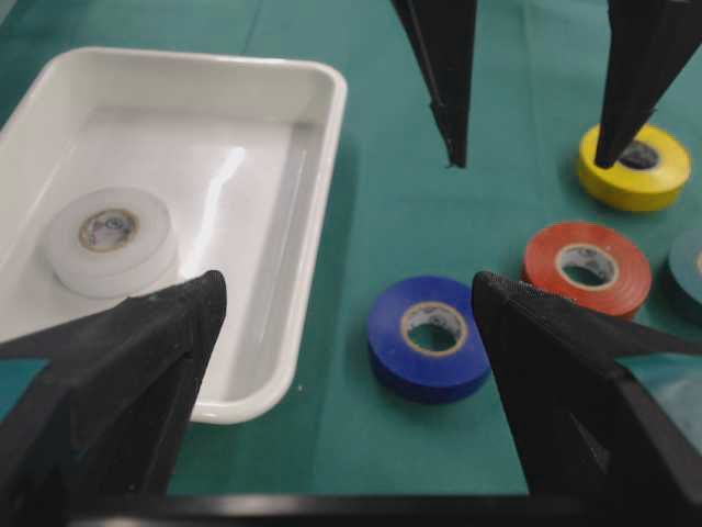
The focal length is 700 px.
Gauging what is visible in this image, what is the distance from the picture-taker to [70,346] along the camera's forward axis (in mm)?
107

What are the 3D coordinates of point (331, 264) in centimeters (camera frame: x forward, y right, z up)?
(44.5, -0.5, -0.4)

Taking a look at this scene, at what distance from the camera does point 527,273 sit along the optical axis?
418mm

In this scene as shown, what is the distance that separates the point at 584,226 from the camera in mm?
441

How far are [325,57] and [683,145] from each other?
0.292 meters

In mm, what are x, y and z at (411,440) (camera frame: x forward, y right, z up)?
(367, 38, -96)

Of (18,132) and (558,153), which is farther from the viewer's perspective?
(558,153)

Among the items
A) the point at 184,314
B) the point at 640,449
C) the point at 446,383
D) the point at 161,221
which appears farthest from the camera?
the point at 161,221

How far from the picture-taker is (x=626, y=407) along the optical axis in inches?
3.65

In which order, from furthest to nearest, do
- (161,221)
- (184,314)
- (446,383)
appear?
1. (161,221)
2. (446,383)
3. (184,314)

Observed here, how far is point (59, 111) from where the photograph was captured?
0.512 metres

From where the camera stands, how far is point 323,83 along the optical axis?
1.672ft

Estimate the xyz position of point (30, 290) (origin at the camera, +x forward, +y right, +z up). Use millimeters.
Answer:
(428, -191, -20)

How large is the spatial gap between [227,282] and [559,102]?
0.304 m

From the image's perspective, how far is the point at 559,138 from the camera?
52.4cm

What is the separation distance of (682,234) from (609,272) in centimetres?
7.9

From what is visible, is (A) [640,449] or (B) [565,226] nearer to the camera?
(A) [640,449]

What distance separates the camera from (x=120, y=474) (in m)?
0.124

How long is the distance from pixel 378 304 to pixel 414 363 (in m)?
0.044

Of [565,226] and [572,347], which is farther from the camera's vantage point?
[565,226]

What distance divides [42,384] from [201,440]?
0.944ft

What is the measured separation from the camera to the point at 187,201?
1.574 ft

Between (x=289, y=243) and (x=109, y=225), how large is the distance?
11.5 cm
